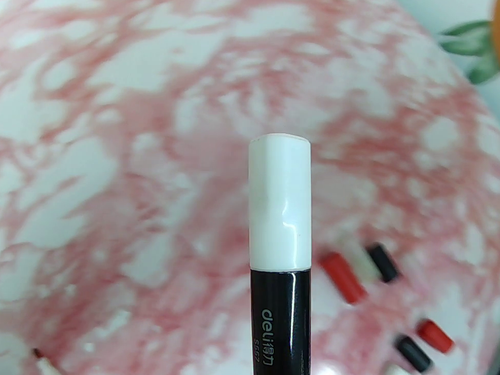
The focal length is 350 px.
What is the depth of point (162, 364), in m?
0.19
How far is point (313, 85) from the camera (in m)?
0.30
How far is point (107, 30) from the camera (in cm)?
23.3
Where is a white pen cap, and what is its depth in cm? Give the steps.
Location: (278, 157)
Endpoints: (279, 133), (281, 271)
Size in the image = sqrt((281 - 279)^2 + (271 - 133)^2) = 138 px
Real size ≈ 3.1 cm
Distance = focal length * real size / size in the image = 350 * 3.1 / 138 = 7.9 cm
